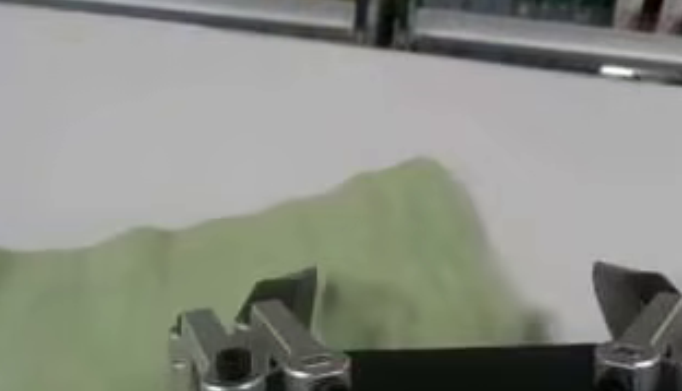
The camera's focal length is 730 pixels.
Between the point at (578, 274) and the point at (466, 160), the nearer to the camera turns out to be the point at (578, 274).
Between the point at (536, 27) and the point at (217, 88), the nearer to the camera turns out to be the point at (217, 88).
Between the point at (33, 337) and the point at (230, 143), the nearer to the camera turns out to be the point at (33, 337).
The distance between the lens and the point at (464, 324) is 225 mm.
